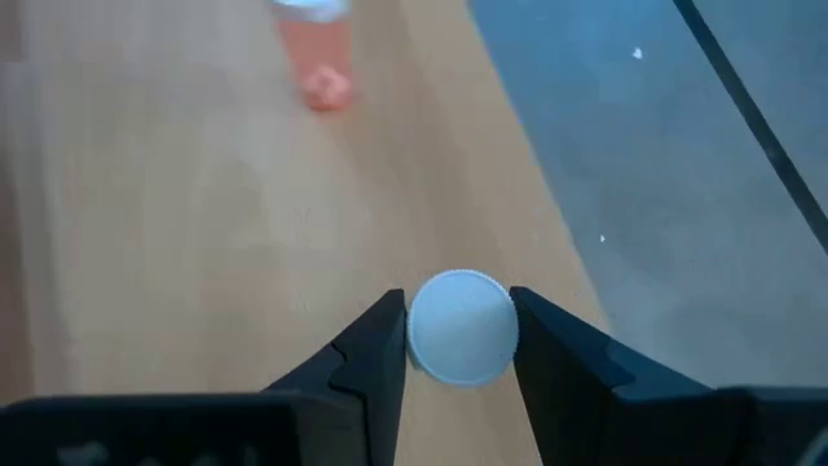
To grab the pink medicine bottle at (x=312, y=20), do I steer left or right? left
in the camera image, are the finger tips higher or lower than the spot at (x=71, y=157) lower
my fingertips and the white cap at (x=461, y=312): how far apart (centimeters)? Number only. 1.4
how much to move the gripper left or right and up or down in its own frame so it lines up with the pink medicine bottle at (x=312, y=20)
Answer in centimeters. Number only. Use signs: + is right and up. (-4.6, 7.3)
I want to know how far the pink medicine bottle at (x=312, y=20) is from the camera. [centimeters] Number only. 13.2
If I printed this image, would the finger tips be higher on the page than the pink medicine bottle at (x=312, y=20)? no
